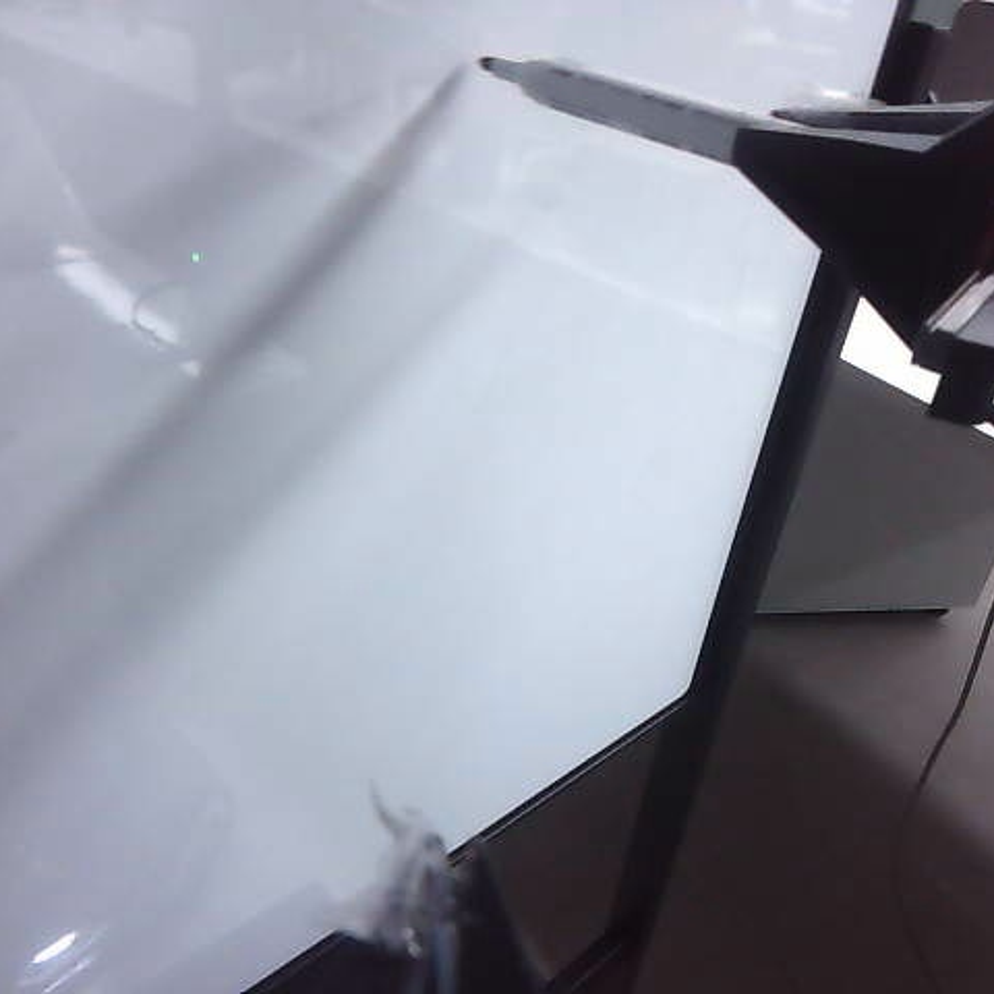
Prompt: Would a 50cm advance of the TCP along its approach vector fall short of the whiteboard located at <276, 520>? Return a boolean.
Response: False

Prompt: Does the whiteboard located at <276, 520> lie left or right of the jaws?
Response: From what I can see, left.

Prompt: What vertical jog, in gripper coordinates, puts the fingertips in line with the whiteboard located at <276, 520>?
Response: The gripper should go 10.5cm down.

